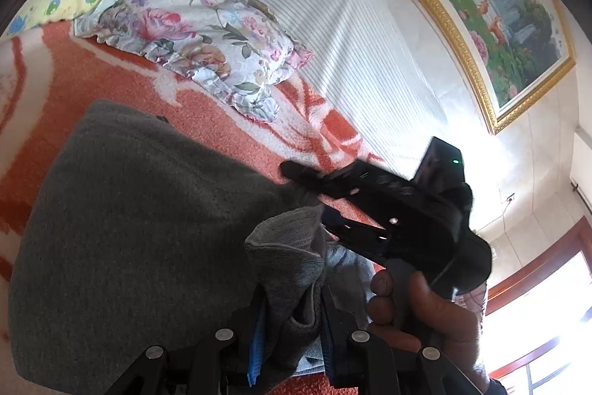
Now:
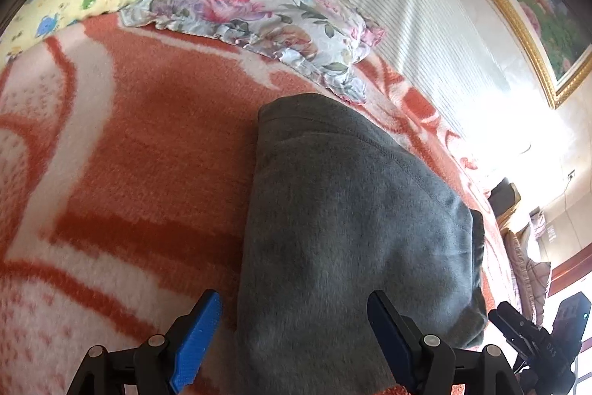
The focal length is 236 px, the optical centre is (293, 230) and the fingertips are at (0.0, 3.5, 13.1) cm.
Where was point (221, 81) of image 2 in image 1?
[130, 97]
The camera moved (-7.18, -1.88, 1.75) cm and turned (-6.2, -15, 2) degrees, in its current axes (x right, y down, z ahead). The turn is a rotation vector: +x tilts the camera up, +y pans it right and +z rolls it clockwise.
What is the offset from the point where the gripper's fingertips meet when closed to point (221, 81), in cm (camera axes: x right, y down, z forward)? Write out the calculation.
Same point in image 1: (130, 97)
Lens distortion: too large to triangulate
Depth by eye ≈ 21.2 cm
Right of the camera ≈ -8.0 cm
Down from the camera ≈ -16.3 cm
Offset = (right, down, depth) - fingertips = (-8.0, -16.3, 21.2) - (0.0, 3.5, 13.1) = (-8.0, -19.8, 8.1) cm
Would closing now pinch that exact spot? no
